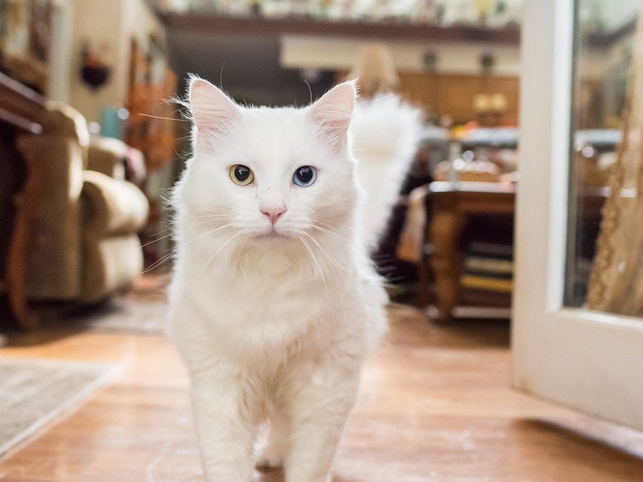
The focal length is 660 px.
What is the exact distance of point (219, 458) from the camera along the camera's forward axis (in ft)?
2.99

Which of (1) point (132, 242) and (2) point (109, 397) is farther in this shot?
(1) point (132, 242)

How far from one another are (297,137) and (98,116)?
5684 millimetres

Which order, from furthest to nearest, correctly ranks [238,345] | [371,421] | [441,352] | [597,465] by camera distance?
[441,352], [371,421], [597,465], [238,345]

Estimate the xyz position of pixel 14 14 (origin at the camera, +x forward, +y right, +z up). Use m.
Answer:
(4.43, -2.08, 1.54)

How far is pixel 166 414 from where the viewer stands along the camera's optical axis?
5.16 ft

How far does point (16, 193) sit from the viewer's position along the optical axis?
103 inches

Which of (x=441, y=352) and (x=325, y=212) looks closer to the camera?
(x=325, y=212)

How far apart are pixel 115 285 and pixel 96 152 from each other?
771 millimetres

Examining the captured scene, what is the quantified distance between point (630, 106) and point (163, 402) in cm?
136

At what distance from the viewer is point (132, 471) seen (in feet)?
3.95

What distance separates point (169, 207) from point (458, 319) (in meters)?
2.86

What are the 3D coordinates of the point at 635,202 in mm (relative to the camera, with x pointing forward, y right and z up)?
(1515, 725, 90)

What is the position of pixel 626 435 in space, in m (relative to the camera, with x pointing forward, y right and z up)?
(1.56, 0.72, -0.46)

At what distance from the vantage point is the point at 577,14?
155cm

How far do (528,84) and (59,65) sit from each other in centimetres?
521

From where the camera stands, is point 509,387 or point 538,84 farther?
point 509,387

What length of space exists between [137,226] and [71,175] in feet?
3.01

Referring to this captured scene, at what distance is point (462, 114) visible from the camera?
8.23 m

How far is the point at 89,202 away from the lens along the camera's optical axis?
2.92 m

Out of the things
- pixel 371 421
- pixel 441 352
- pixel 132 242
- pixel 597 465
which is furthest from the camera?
pixel 132 242

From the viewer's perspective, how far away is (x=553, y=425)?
160 centimetres

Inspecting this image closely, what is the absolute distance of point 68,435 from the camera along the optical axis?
140 centimetres
